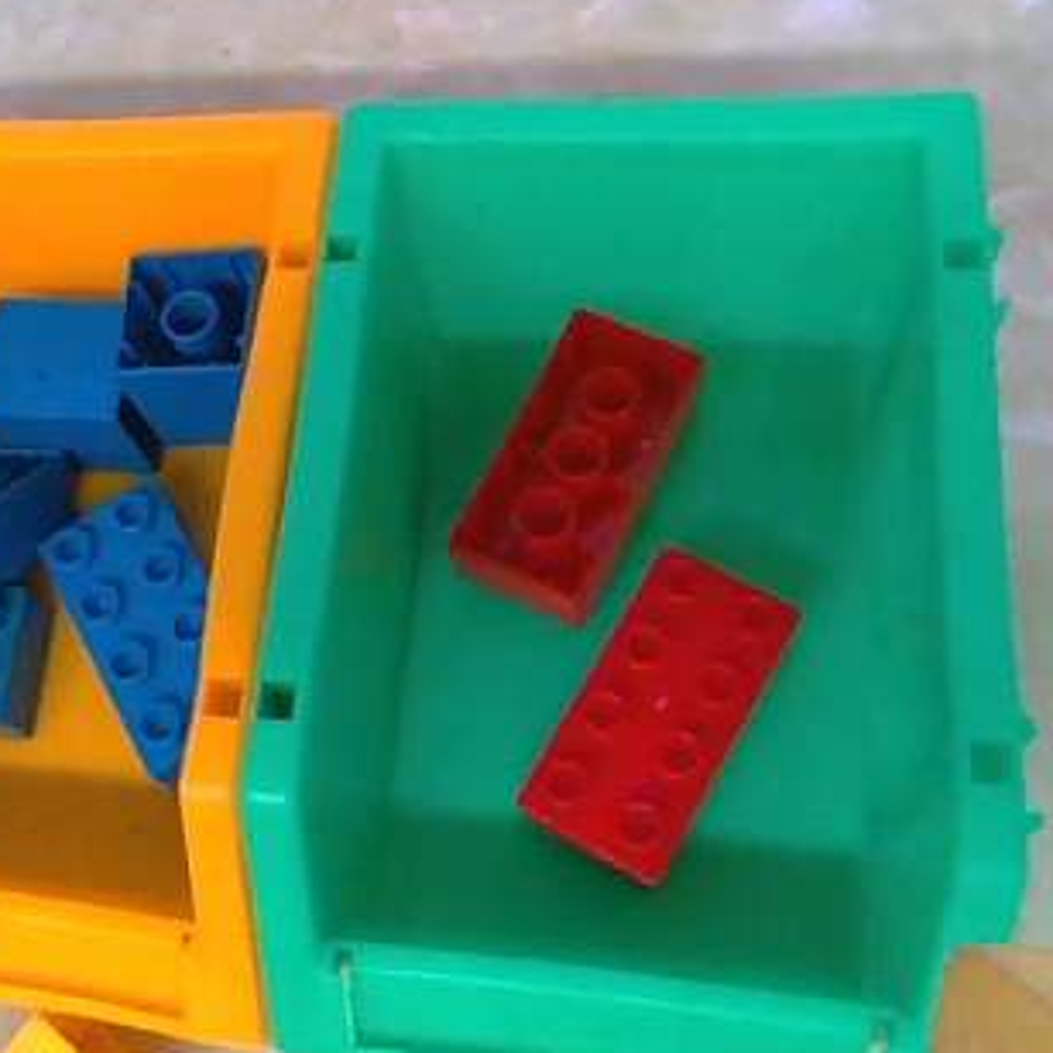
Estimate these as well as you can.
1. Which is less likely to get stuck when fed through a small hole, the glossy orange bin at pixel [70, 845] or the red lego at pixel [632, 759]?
the red lego
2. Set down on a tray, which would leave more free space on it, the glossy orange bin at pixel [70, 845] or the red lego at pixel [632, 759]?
the red lego
